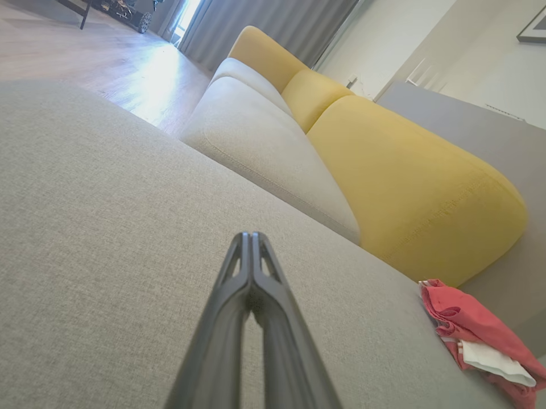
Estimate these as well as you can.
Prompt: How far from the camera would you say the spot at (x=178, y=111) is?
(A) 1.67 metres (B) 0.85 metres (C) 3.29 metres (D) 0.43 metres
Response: A

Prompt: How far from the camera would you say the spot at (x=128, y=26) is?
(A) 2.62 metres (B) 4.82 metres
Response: A

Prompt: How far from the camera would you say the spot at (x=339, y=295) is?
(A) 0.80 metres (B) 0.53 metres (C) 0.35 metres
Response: C

